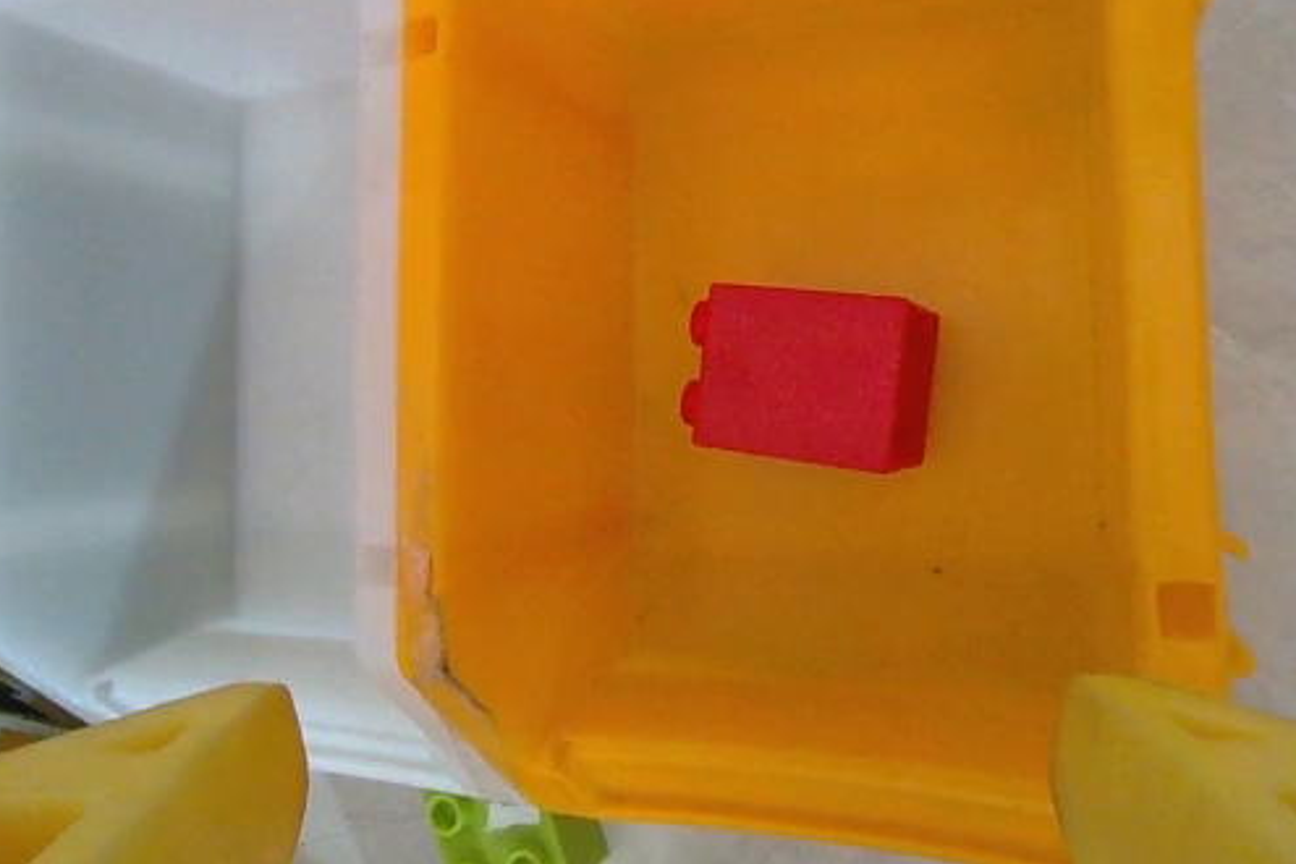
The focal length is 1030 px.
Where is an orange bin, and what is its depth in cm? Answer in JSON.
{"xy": [519, 239], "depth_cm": 19.0}
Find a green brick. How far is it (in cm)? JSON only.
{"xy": [519, 857], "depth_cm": 22.3}
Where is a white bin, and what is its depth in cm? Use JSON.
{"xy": [121, 320], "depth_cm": 25.1}
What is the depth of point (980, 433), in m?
0.21
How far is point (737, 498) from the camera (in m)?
0.23
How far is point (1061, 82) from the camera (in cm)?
20.7
